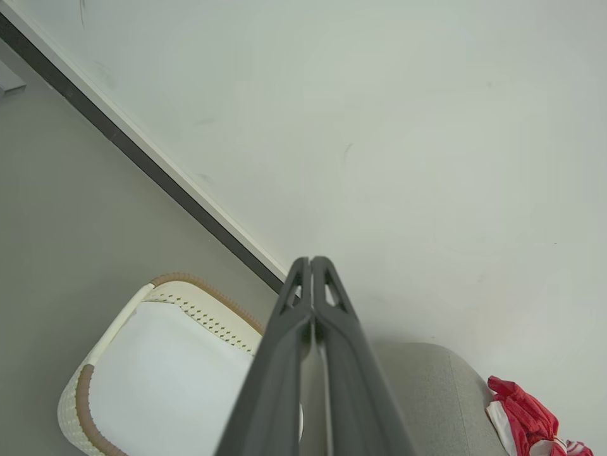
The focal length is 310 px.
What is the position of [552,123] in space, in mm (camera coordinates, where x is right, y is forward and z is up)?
(412, 502, 173)

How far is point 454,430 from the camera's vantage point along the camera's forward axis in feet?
1.689

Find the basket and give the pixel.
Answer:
(90, 406)

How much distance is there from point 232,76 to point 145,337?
0.447 meters

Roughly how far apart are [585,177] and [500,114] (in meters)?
0.204

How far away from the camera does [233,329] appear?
506 millimetres

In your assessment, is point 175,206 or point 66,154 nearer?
point 66,154

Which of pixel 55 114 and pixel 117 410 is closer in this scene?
pixel 117 410

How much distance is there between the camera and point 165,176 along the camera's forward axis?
2.210 ft

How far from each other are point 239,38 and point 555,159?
57.7cm

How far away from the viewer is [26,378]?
0.368 metres

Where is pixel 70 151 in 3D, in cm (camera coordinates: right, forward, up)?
(-43.0, 56.7, 14.2)

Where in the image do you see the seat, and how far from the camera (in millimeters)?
(437,393), 575 millimeters

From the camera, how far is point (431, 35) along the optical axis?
46.8 cm

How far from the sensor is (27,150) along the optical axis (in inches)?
19.96

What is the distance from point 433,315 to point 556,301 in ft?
0.904

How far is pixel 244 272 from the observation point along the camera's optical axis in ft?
2.521

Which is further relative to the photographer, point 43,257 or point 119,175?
point 119,175

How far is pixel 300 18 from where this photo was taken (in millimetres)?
483
